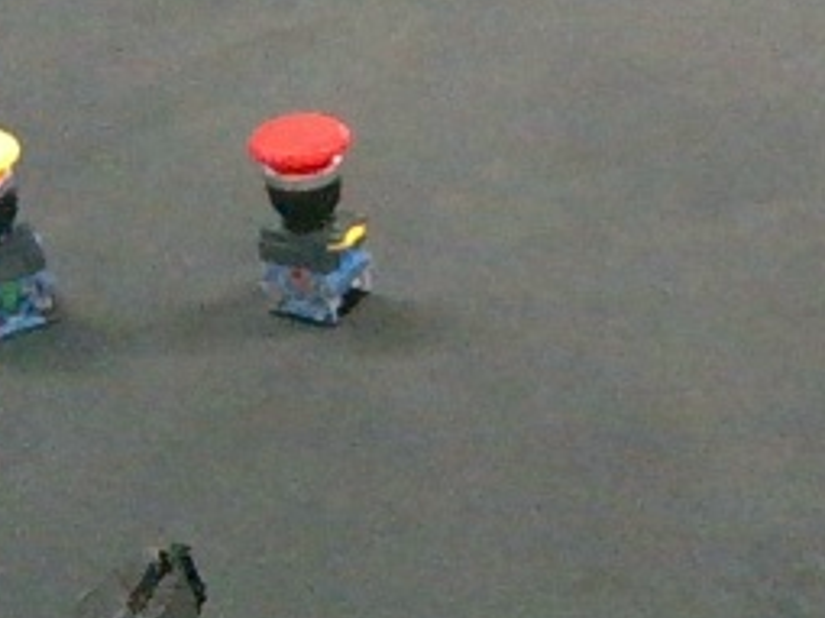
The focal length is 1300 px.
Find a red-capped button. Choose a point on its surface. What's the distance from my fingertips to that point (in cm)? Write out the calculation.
Where the fingertips would meet: pixel (710, 591), depth: about 10.1 cm
Red-capped button: pixel (296, 143), depth: about 49.9 cm
Ahead = object depth - fingertip depth = 49.9 - 10.1 = 39.8 cm
Right of the fingertips: about -12.4 cm
Down from the fingertips: about -8.2 cm
Straight-line distance = sqrt(ahead^2 + right^2 + down^2) = sqrt(39.8^2 + (-12.4)^2 + (-8.2)^2) = 42.5 cm
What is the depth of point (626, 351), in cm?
52.0
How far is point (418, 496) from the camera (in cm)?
44.1
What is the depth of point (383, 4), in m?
0.884
